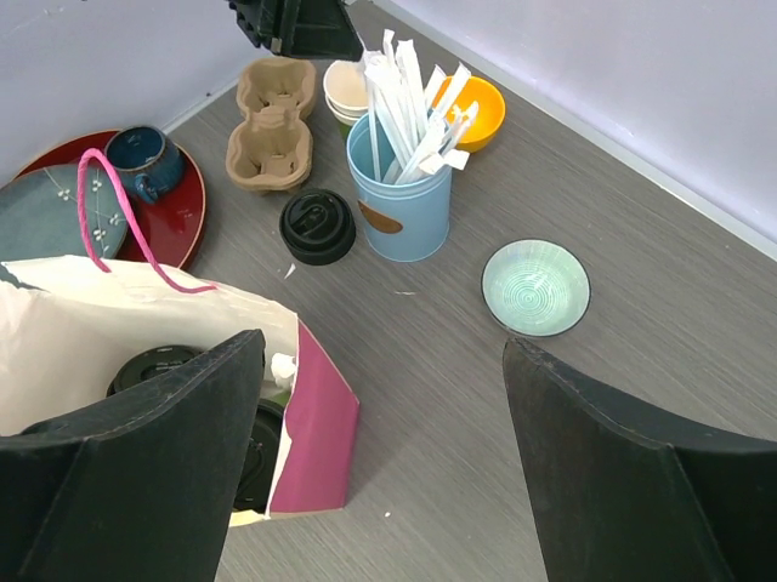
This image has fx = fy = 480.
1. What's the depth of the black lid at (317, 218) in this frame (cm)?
approximately 56.3cm
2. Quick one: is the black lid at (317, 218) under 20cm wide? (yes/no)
yes
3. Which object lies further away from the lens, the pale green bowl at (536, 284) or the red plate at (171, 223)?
the red plate
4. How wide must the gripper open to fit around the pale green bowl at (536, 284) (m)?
approximately 0.111m
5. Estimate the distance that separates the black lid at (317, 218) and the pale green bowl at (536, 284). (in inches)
approximately 10.3in
